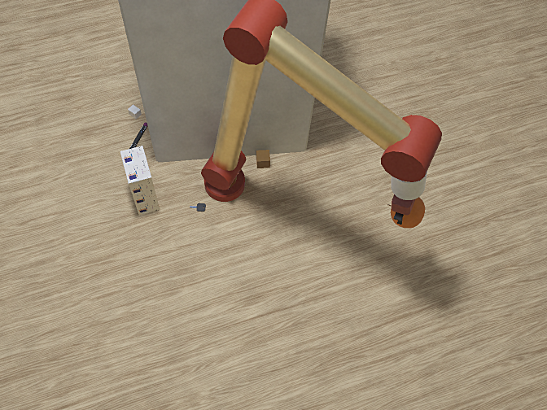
Of the cube @ column 263, row 159 and point column 389, row 168, the one with the larger depth is the cube @ column 263, row 159.
The distance from the camera to the box @ column 140, row 180 is 1.51 m.
Between point column 296, row 188 and point column 232, row 73, the one lying at greater depth is point column 296, row 188.
